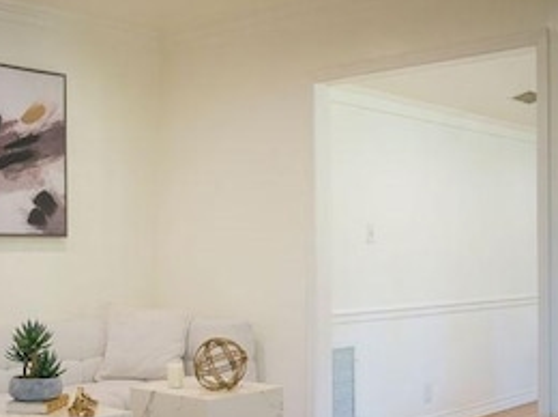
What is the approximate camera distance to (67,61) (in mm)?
5589

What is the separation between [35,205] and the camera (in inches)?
209

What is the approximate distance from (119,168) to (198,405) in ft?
7.33

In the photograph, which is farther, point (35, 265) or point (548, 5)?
point (35, 265)

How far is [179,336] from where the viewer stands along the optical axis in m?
5.30

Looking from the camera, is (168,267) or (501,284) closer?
(168,267)

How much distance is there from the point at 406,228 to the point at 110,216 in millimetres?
1999

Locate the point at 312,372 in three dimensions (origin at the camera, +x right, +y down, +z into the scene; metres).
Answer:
(0.18, 0.93, 5.29)

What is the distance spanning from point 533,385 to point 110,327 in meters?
3.83

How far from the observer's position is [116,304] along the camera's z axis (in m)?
5.70

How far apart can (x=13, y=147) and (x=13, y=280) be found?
2.47 feet

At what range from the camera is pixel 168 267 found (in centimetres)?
598

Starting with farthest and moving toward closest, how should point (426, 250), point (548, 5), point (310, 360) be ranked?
point (426, 250) → point (310, 360) → point (548, 5)

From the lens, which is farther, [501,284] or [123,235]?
[501,284]

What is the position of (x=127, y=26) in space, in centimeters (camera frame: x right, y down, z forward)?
(-95, -113, 589)

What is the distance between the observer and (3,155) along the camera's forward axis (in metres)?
5.15

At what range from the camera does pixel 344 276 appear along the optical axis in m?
5.77

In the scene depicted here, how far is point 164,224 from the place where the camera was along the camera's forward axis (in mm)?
6027

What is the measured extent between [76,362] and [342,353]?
1.61 m

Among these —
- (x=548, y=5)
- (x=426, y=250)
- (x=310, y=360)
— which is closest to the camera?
(x=548, y=5)

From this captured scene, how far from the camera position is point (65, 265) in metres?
5.50

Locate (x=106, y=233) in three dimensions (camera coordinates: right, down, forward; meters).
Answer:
(-1.08, 0.15, 5.76)

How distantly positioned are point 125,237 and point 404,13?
221 cm
